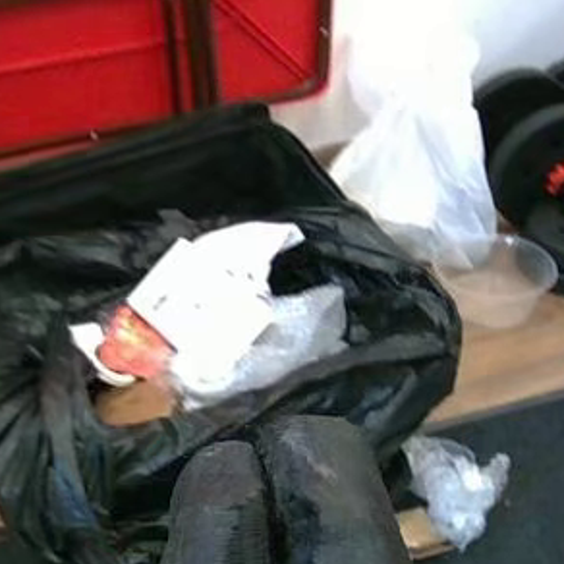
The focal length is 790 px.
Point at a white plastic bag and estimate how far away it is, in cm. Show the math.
Location: (414, 169)
Edge pixels: (342, 150), (481, 150)
Span in pixels = 481 - 342 = 139 px
Actual span ~ 21.4 cm
Distance = focal length * actual span / span in pixels = 790 * 21.4 / 139 = 121.6 cm
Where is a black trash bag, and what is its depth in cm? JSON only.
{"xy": [74, 481], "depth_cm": 66.6}
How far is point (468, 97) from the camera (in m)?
1.20
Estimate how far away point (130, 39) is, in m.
1.15
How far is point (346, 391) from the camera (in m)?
0.79
